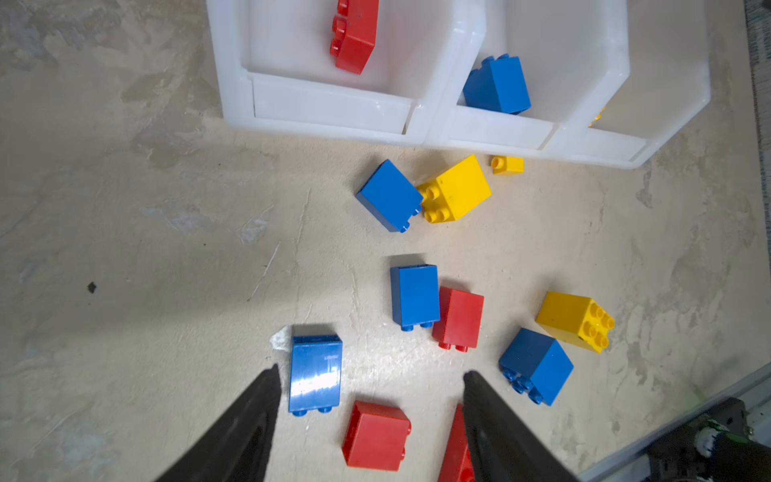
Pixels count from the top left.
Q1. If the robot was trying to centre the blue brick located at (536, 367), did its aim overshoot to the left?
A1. yes

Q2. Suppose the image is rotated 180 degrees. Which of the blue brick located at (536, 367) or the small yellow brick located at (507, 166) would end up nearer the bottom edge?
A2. the small yellow brick

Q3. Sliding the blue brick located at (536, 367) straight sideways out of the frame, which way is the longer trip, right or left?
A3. left

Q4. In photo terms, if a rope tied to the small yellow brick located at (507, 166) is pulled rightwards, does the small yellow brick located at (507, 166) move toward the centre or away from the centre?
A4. away from the centre

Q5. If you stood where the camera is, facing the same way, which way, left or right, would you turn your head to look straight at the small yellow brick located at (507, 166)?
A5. right

